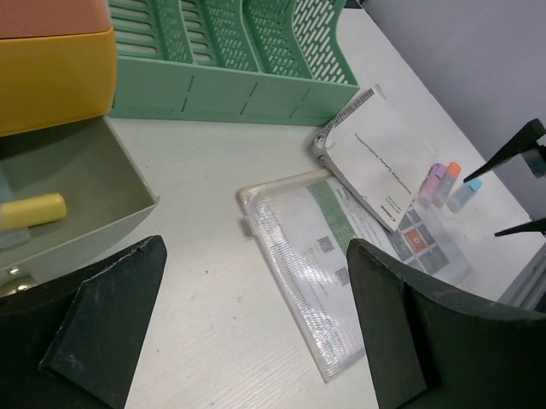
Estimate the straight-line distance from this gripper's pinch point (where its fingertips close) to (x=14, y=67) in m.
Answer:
0.183

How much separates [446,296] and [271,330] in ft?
0.971

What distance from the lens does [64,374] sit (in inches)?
3.14

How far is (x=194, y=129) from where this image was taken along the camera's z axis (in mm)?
432

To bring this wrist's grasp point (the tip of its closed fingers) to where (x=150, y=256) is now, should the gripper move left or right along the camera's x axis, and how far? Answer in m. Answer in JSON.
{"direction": "left", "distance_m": 0.042}

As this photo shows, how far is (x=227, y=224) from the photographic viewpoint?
1.277 feet

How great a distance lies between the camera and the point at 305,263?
40.5cm

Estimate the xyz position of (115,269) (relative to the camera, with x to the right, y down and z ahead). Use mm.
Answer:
(-48, 20, 106)

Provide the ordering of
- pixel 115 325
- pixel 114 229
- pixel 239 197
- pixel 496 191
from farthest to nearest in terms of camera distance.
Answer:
pixel 496 191 > pixel 239 197 > pixel 114 229 > pixel 115 325

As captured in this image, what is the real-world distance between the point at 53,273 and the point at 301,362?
9.84 inches

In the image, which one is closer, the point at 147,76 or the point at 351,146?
the point at 147,76

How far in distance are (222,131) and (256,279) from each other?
203 mm

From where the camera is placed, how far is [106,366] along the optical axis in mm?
100

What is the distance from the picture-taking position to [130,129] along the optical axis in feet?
1.291

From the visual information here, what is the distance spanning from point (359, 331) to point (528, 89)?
642 mm

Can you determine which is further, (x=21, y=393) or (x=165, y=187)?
(x=165, y=187)

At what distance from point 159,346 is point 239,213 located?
0.553 feet

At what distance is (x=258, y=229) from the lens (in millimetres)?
399

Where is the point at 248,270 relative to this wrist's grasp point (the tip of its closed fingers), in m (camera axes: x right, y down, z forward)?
(-0.015, 0.053, 0.225)

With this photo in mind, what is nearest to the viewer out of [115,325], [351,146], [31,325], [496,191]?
[31,325]

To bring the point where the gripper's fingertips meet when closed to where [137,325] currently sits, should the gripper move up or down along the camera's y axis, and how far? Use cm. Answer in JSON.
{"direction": "down", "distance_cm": 2.7}

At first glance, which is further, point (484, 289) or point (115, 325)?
point (484, 289)

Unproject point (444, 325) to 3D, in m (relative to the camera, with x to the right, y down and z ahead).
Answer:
(0.036, 0.024, 0.068)

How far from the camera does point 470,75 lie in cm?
74.5

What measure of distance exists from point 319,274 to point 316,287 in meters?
0.017

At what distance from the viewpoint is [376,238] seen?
47.3 centimetres

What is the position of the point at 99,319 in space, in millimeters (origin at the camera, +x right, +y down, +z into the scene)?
(-48, 32, 96)
